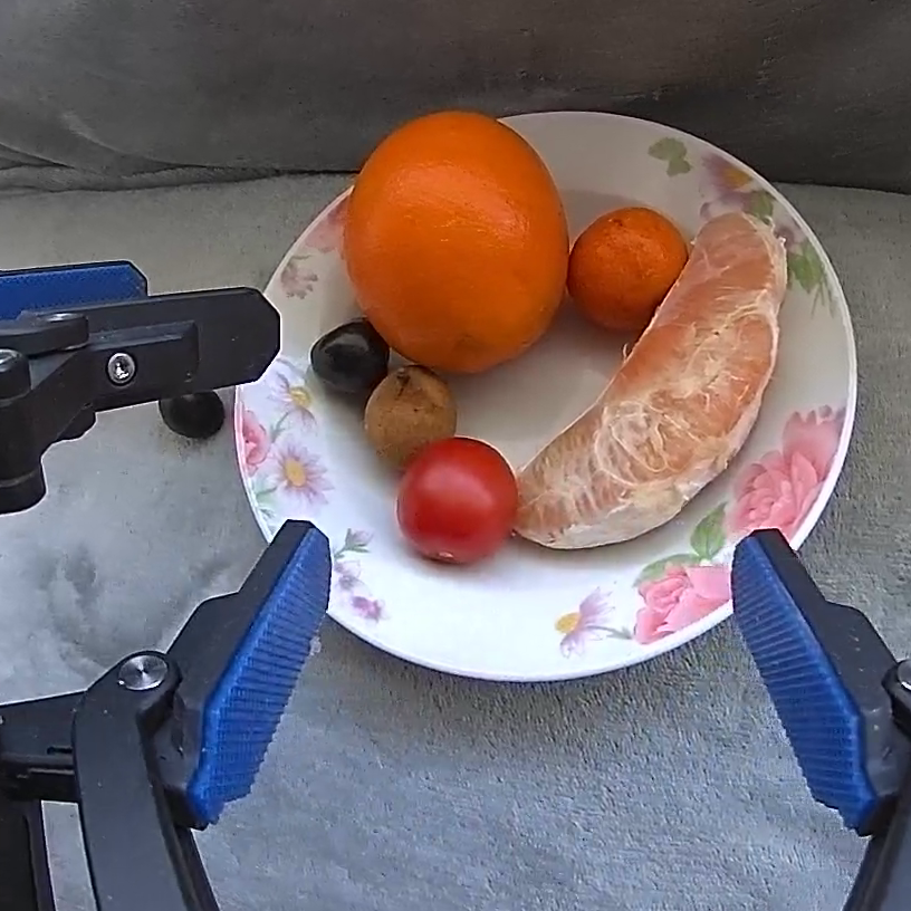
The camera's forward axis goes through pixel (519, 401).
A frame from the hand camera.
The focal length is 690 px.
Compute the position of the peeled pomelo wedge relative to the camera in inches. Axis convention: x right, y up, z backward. (1.4, -0.4, -6.6)
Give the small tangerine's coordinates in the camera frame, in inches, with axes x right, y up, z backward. (1.1, 1.0, -7.5)
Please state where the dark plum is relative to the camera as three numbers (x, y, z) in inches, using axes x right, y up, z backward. (-2.0, 0.1, -7.8)
